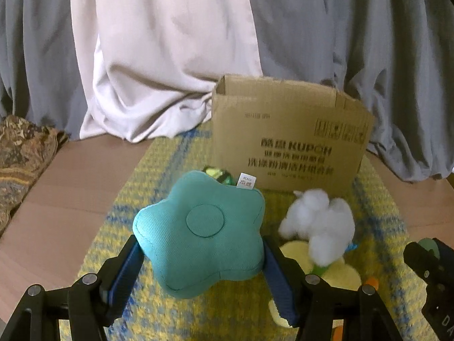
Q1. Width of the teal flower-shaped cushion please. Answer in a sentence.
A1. The width of the teal flower-shaped cushion is 0.074 m.

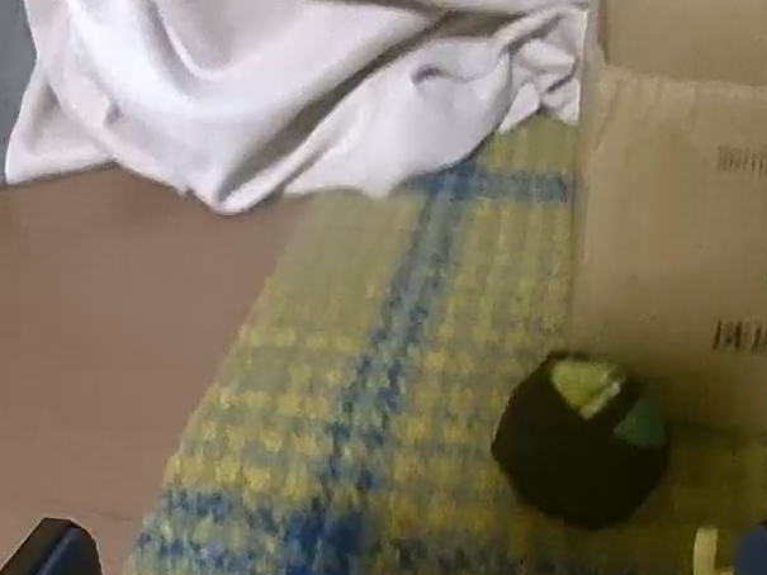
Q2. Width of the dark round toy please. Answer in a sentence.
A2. The width of the dark round toy is 0.059 m.

